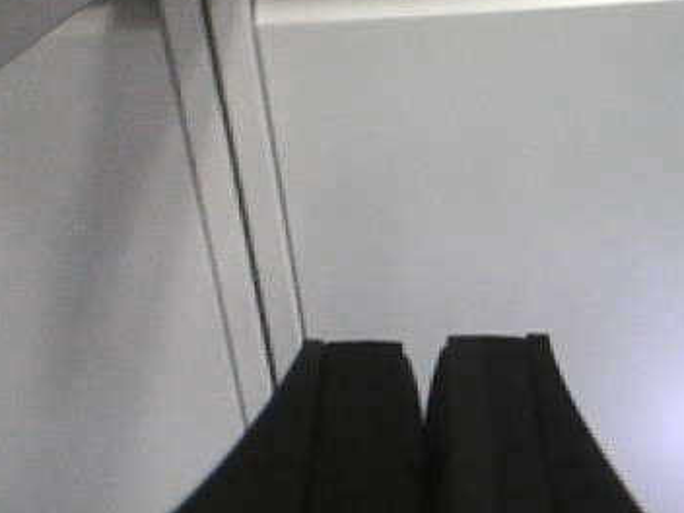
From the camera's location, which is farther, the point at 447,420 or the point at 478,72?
the point at 478,72

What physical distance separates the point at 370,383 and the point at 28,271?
0.497m

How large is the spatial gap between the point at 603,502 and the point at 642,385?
0.515m

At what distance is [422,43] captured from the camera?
46.0 centimetres

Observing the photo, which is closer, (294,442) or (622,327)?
(294,442)

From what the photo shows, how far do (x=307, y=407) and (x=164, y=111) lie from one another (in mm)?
420

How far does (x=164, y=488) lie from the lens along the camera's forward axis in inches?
26.04

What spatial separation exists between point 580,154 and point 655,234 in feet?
0.214

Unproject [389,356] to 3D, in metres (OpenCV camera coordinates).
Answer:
(0.005, 0.011, 0.110)

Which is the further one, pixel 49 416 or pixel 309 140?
pixel 49 416

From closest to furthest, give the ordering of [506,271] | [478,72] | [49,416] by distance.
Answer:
1. [478,72]
2. [506,271]
3. [49,416]

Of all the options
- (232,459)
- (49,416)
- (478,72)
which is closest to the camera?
(232,459)

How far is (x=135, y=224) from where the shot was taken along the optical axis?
54.3cm

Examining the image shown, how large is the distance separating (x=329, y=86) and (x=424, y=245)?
108mm

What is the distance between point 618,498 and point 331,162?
0.430 meters

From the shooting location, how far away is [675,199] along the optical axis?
492 millimetres

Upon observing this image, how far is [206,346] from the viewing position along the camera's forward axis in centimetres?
59.0

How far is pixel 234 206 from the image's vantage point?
20.85 inches

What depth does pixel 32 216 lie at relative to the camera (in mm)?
547

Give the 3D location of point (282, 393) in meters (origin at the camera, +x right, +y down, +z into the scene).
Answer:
(-0.006, 0.014, 0.101)

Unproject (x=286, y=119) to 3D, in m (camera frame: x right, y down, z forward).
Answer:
(-0.029, -0.071, 0.495)

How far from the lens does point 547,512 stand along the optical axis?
0.083 metres

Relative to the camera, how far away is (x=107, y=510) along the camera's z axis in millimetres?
680
